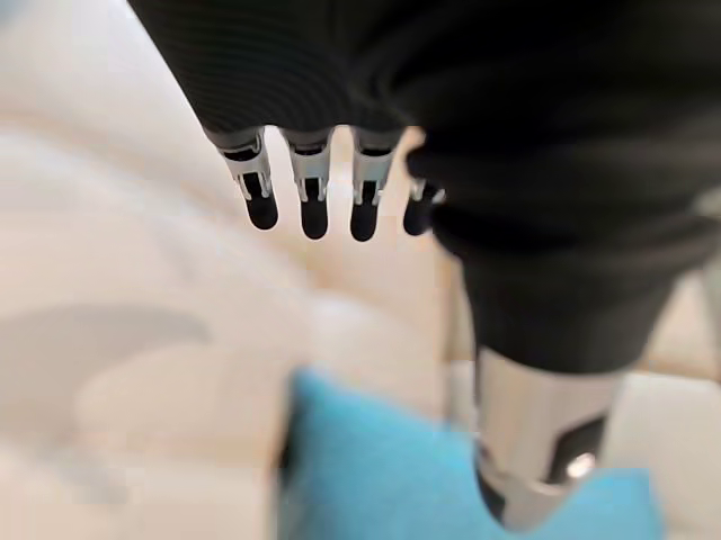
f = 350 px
The nearer to the camera, of point column 329, row 63 and point column 381, row 138, is point column 329, row 63.
The depth gap between point column 88, row 325 and the farther point column 649, row 352 is 13 inches.
A string stretched from point column 381, row 138 to point column 329, row 63 would measure 2 inches.
The distance between the lens and point column 83, row 493 is 6 inches.
Point column 122, row 358 lies at roughly 7 inches from the camera.
Straight-line distance, point column 649, row 352 to point column 122, row 358: 25 inches.
